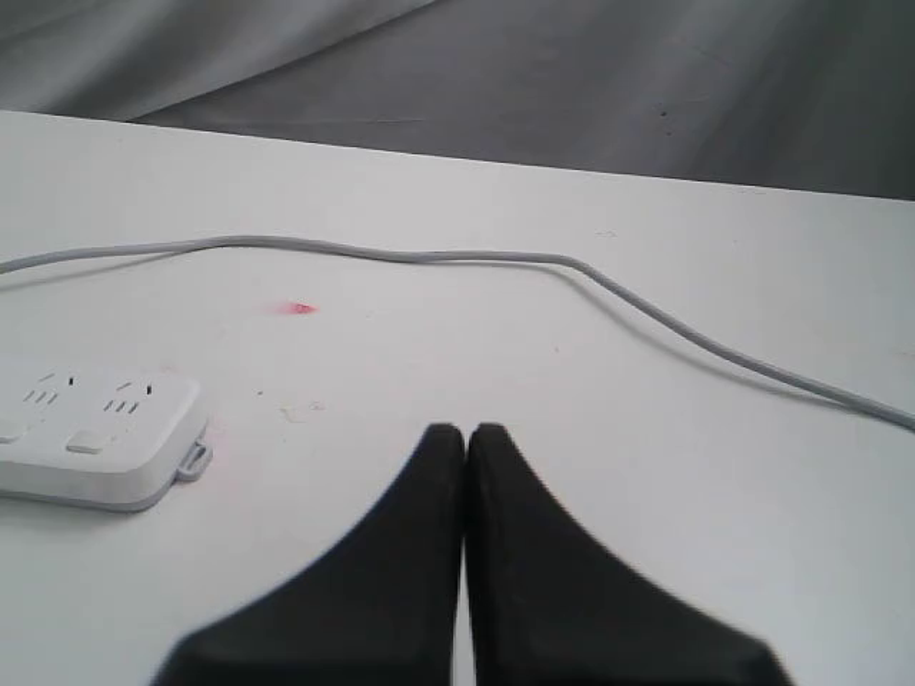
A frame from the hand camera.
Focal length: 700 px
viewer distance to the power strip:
33.1 centimeters
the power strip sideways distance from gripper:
left 16.7 centimeters
